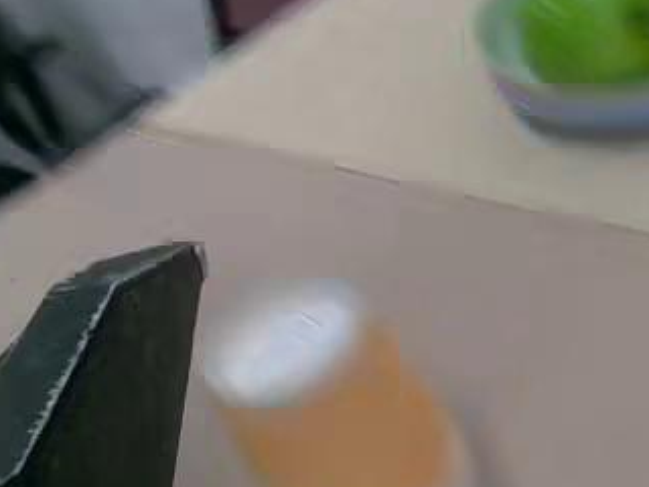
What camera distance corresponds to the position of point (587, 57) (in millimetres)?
373

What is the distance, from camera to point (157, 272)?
8.5 centimetres

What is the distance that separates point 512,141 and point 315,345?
0.264 metres

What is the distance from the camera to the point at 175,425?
0.287 ft

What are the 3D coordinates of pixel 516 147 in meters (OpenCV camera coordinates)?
(0.109, -0.054, 0.445)

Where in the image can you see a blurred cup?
(335, 421)

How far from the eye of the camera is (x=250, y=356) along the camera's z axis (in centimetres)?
23.9

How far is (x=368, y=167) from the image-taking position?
492 mm

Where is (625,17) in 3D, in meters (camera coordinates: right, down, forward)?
(0.139, -0.105, 0.359)

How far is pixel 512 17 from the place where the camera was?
1.573 feet

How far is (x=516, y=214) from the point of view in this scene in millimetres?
395

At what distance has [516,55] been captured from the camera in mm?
457

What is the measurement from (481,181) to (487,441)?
0.181 metres
